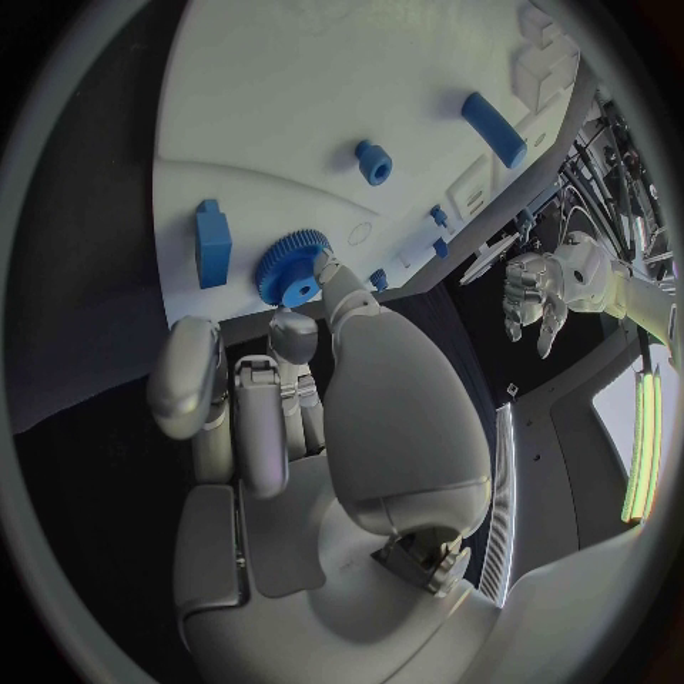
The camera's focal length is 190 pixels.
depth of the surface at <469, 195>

About 163mm

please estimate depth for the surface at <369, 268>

About 225mm

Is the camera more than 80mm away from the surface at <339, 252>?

Yes

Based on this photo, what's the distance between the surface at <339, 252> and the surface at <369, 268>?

About 75mm

